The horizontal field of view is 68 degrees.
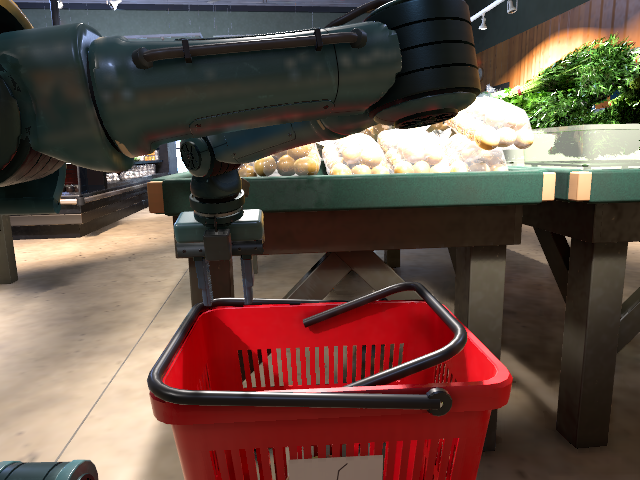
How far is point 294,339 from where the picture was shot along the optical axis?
37.82 inches

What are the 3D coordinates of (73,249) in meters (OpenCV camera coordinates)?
(-2.073, 0.080, 3.966)

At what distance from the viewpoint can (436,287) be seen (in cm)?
267.6

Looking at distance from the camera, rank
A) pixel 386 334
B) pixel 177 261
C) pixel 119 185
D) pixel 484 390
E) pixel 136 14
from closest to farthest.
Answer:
pixel 484 390 < pixel 386 334 < pixel 177 261 < pixel 119 185 < pixel 136 14

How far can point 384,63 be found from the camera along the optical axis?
0.32m

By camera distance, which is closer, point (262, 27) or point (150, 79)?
point (150, 79)

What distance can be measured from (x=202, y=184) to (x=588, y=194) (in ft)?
2.71

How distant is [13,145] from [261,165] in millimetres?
681

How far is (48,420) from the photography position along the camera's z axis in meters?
1.40

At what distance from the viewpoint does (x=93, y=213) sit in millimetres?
4730

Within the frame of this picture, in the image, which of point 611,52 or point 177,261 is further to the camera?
point 177,261

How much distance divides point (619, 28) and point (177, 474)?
7877 millimetres

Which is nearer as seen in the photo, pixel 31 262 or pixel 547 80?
pixel 547 80

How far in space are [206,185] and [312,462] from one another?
39.9 cm

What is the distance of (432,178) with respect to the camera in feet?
3.18

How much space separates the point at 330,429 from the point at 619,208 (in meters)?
0.88

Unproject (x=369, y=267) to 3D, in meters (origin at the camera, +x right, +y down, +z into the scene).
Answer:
(0.116, 0.064, 1.102)

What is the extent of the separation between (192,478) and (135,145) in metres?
0.52

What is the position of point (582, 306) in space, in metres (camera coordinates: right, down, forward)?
(0.650, 0.165, 1.169)

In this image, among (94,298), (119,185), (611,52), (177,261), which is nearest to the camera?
(611,52)

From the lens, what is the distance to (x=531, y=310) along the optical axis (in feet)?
7.44

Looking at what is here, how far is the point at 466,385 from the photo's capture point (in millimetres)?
618

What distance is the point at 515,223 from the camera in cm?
108.5
